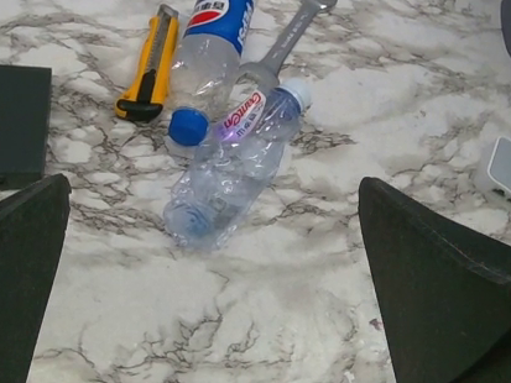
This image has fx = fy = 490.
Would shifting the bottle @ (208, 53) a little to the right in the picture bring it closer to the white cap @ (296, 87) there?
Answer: Yes
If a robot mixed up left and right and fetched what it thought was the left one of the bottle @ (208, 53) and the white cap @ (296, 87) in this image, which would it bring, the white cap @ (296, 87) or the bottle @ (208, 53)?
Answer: The white cap
